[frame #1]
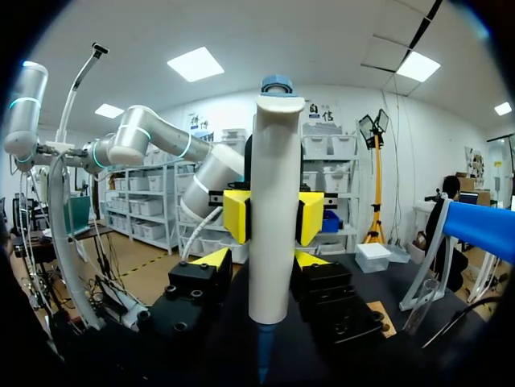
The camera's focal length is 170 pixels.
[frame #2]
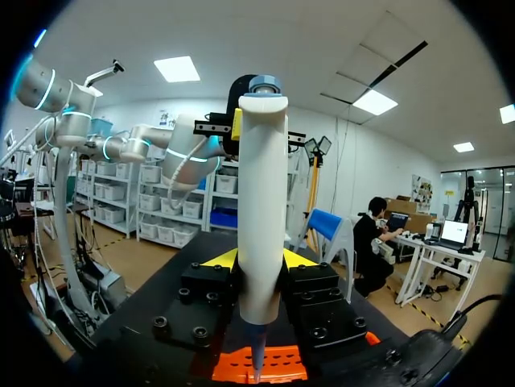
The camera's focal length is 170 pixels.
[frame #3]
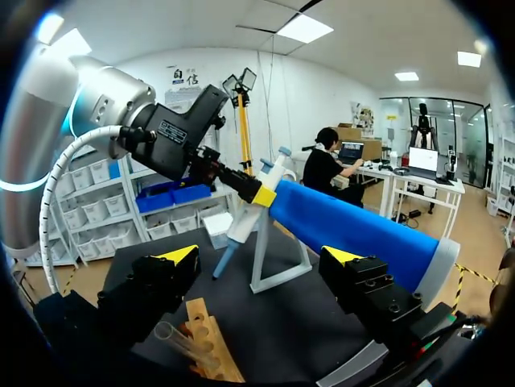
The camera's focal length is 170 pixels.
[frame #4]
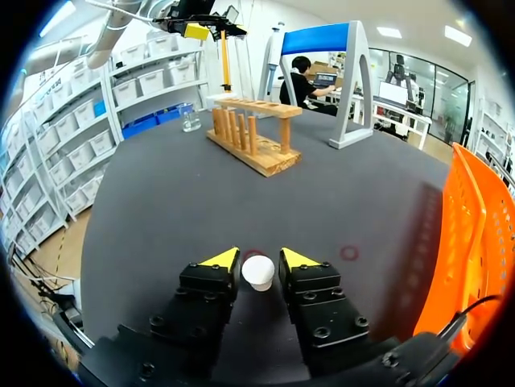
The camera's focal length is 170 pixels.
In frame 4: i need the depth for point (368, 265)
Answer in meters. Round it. approximately 0.1m
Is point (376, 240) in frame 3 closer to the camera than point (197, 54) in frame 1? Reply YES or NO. YES
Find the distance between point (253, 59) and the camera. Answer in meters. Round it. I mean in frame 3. approximately 2.2m
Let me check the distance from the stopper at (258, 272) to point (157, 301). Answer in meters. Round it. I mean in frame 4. approximately 0.1m
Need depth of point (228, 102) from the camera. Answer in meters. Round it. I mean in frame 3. approximately 2.1m
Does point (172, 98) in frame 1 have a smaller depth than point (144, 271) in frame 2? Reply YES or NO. NO
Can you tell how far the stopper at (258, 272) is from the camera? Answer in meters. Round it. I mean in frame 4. approximately 0.1m
